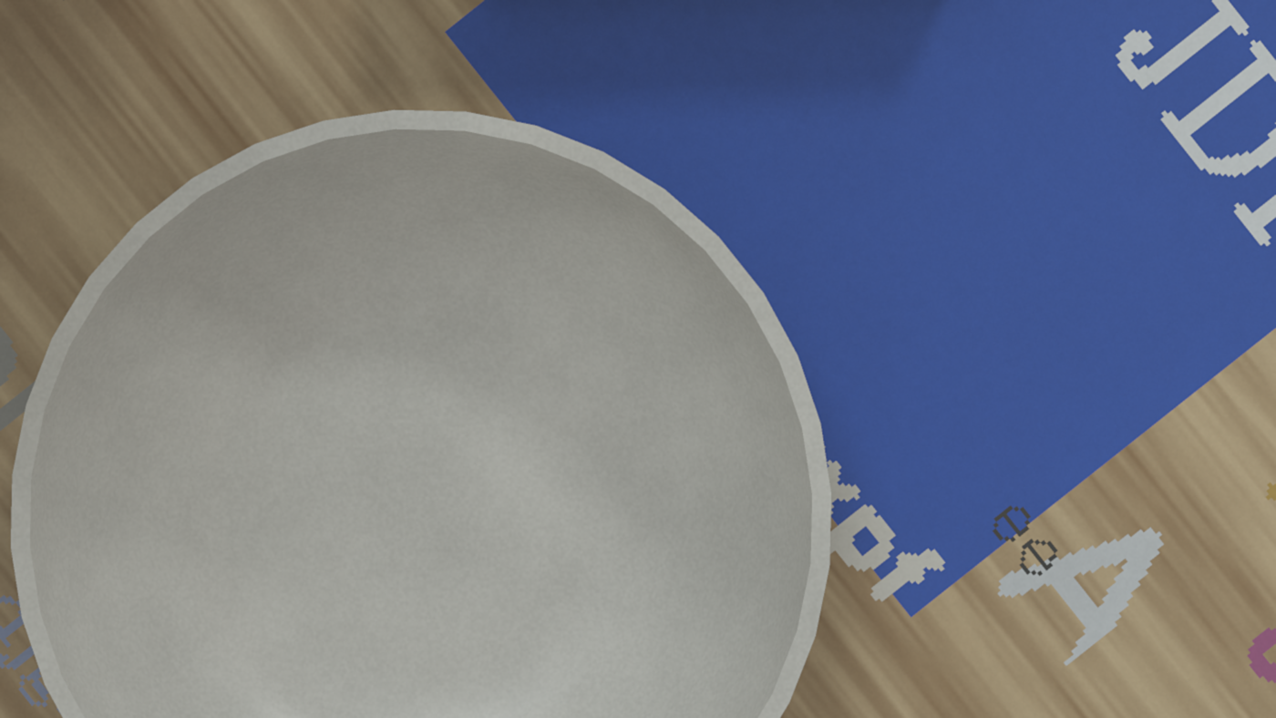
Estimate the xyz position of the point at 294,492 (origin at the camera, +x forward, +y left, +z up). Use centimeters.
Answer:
(85.5, 5.6, -2.2)

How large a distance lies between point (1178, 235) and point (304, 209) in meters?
0.143

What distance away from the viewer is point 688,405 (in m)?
0.848

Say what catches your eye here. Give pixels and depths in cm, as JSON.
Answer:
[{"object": "bowl", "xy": [420, 446], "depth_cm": 85.5}]

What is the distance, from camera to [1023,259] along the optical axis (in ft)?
2.814

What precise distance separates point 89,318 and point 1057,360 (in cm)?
15.9

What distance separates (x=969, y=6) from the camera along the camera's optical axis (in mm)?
857

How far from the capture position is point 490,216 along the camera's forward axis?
844 millimetres

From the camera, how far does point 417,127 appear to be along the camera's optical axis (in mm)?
822

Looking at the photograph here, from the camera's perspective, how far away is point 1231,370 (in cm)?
85.8

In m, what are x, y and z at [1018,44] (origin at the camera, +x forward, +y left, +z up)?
(0.857, -0.062, 0.051)

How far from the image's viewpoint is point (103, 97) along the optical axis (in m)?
0.857

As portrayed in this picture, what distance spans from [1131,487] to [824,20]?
0.300 feet

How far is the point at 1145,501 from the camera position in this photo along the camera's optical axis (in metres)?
0.859

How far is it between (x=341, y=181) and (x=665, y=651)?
92 millimetres
